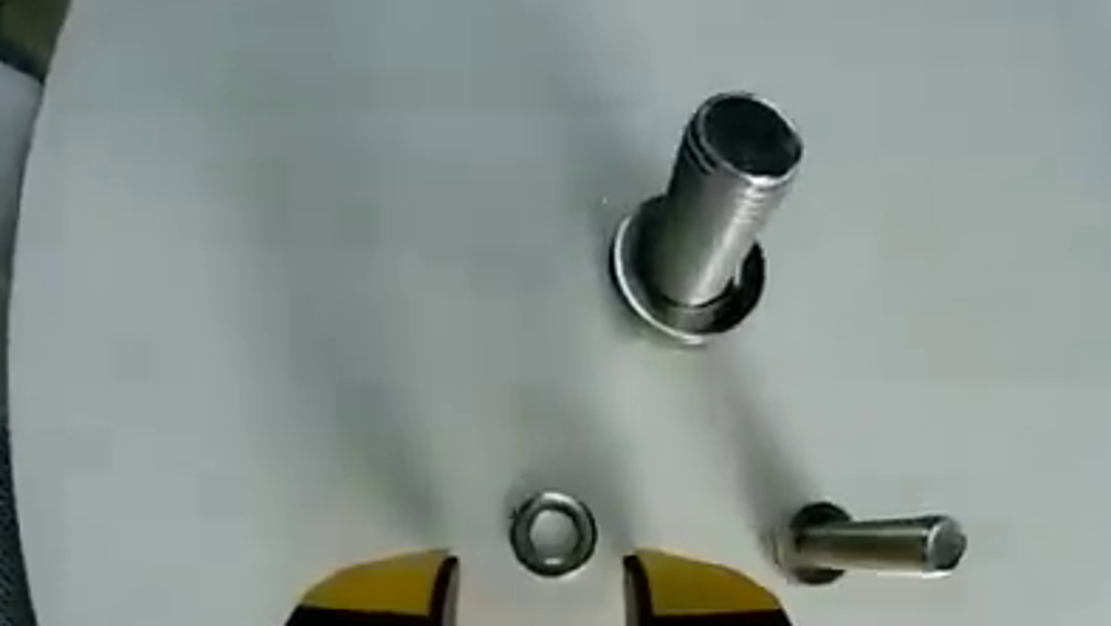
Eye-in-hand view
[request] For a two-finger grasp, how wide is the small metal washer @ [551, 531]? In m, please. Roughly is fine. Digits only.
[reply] 0.02
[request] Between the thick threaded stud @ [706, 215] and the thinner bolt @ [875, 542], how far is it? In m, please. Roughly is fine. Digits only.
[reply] 0.06
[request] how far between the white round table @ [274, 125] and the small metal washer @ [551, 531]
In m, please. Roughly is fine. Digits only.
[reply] 0.14
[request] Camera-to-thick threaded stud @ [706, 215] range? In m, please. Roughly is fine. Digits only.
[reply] 0.10
